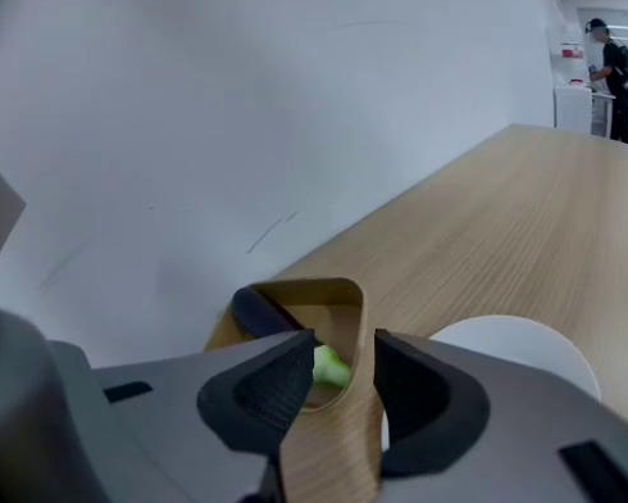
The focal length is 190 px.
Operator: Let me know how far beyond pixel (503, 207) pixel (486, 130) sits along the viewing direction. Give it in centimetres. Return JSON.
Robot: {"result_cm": 14.6}
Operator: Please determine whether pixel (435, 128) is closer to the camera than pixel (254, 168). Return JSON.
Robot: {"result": false}
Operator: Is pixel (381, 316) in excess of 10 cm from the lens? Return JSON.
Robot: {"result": true}
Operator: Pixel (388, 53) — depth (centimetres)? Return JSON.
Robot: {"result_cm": 20.7}
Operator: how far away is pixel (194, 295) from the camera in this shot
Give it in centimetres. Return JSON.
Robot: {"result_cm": 29.7}
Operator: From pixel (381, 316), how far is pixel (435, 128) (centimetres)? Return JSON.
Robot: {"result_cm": 37.4}
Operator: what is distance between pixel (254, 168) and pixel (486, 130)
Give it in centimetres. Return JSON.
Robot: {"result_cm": 59.1}
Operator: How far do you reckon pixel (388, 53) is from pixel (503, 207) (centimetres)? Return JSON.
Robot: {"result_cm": 31.0}
